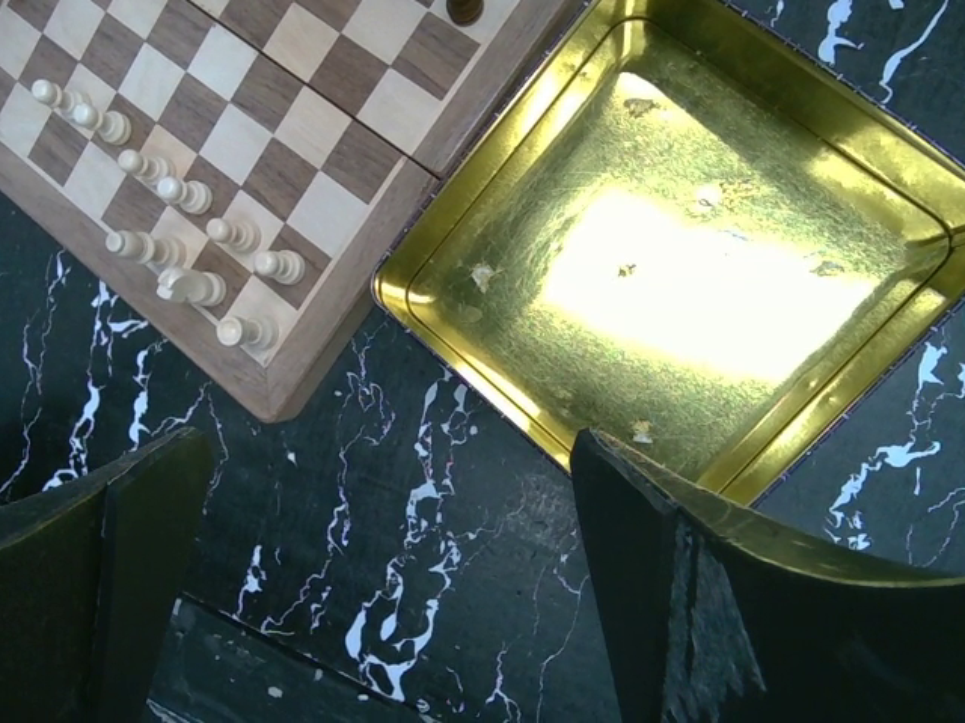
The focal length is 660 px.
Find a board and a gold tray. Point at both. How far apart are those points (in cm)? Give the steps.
Board: at (305, 166), depth ≈ 31.0 cm
Gold tray: at (697, 241), depth ≈ 28.2 cm
Offset in the image plane ≈ 17.9 cm
Depth offset = 31.0 - 28.2 = 2.8 cm
Total distance = sqrt(offset in the image plane^2 + depth offset^2) = sqrt(17.9^2 + 2.8^2) = 18.1 cm
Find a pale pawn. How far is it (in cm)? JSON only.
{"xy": [279, 264], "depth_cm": 29.4}
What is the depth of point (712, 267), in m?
0.281
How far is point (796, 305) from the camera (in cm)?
27.2
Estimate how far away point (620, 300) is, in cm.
29.1
